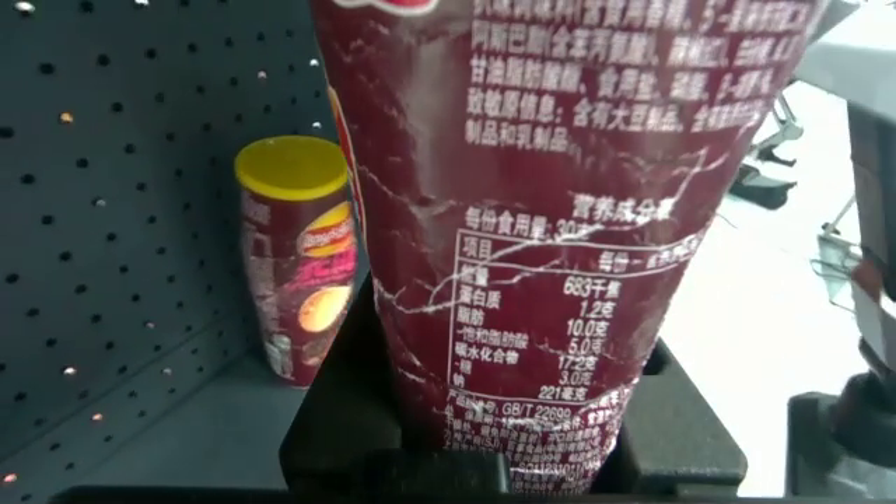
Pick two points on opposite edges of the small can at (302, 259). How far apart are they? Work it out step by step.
Real size: about 8.0 cm
Opposite edges: (243, 266), (356, 253)
Apparent size = sqrt((356 - 243)^2 + (266 - 253)^2) = 114 px
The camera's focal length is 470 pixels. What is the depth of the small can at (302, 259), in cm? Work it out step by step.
Distance = focal length * real size / apparent size = 470 * 8.0 / 114 = 33.0 cm
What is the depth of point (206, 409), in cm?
37.6
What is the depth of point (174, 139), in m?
0.29
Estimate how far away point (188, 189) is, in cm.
31.4
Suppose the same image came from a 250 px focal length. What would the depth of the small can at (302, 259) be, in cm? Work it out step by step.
Distance = focal length * real size / apparent size = 250 * 8.0 / 114 = 17.5 cm
